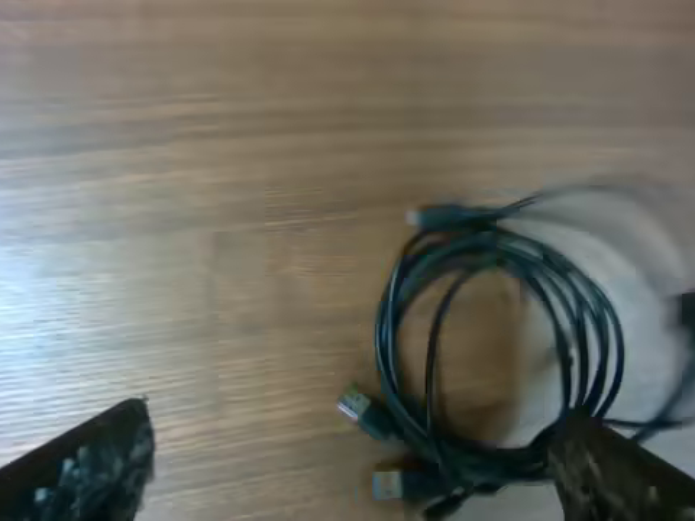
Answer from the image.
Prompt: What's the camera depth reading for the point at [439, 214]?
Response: Depth: 25.5 centimeters.

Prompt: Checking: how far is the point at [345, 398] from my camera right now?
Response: 23.3 centimeters or so.

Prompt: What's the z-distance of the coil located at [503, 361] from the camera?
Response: Depth: 25.2 centimeters.

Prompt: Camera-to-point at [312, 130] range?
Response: Estimated at 24.6 centimeters.

